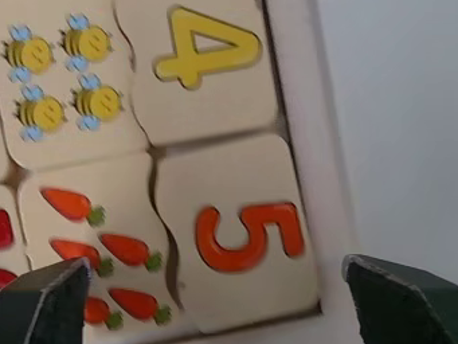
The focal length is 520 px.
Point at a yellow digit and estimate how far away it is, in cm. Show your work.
Pixel: (239, 53)
Endpoints: (197, 87), (219, 20)
Apparent size = √((219 − 197)² + (87 − 20)²) = 71 px
True size ≈ 1.4 cm
Depth = focal length × true size ÷ apparent size = 520 × 1.4 ÷ 71 = 10.3 cm
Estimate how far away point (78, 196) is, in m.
0.11
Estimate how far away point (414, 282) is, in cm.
8.4
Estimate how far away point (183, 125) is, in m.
0.10
